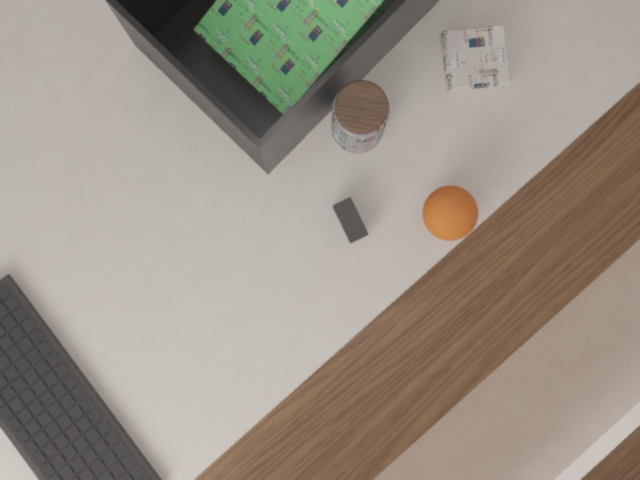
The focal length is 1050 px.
### Camera-to-jar at [359, 116] range?
The depth is 1.3 meters.

### Of point [285, 407] and point [436, 235], which one is farther from the camera?
Point [285, 407] is the farther one.

### Camera-to-block at [350, 220] range?
Approximately 1.4 meters.

### Tell me the distance between the camera and the box at [474, 59].
I'd say 1.4 meters.

### Please compare point [149, 114] and point [477, 337] and say which is nearer to the camera.
Point [149, 114] is nearer.

### Give me the range from the camera to point [354, 225].
1.4 meters or so.

### Where along the depth axis is point [264, 115], counting from the camera?
Roughly 1.5 meters from the viewpoint.

### Camera distance of point [265, 118]?
1.5 meters.

